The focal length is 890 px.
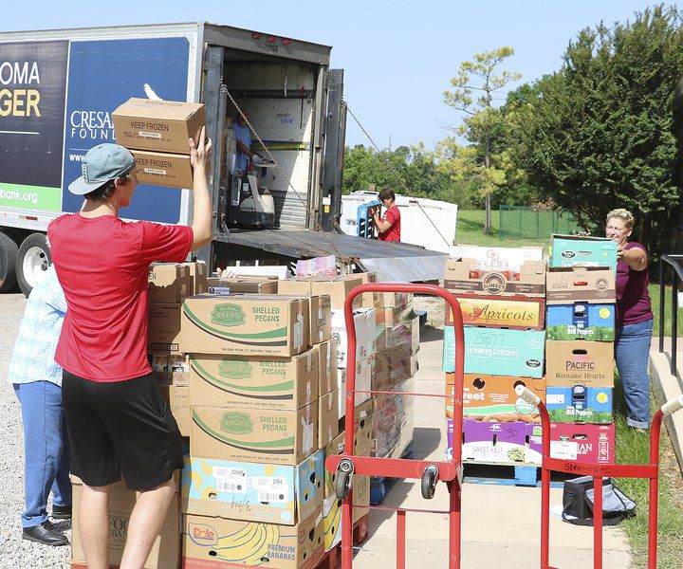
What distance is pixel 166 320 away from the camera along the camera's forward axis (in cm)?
429

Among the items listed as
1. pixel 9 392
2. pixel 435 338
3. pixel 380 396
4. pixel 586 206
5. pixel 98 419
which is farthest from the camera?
pixel 586 206

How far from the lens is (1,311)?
13703mm

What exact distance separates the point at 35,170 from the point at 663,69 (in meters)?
14.9

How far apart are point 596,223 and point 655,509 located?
21208 mm

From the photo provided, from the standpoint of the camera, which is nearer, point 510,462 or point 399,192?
point 510,462

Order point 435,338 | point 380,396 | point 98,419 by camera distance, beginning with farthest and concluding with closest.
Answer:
point 435,338, point 380,396, point 98,419

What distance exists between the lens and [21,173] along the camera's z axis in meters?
13.7

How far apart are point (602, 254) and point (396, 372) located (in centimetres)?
169

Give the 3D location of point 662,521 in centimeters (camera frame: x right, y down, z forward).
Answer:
(190, 140, 529)

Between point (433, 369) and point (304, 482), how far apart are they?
6.29 metres

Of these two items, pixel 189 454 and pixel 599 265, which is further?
pixel 599 265

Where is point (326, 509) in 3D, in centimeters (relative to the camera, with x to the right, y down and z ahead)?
(-7, 114, 452)

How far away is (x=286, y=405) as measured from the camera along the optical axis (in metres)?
4.08

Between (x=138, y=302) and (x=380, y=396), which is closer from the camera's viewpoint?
(x=138, y=302)

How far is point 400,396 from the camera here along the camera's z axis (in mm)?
6355

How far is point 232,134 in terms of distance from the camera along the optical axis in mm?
11836

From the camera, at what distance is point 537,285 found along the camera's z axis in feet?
20.0

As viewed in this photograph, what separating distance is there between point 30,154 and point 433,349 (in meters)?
6.73

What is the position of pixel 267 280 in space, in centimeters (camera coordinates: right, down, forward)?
(-46, -3, 552)

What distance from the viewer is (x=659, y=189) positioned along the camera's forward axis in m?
21.0

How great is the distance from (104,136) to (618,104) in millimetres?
13759

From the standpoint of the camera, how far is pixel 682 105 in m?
19.2
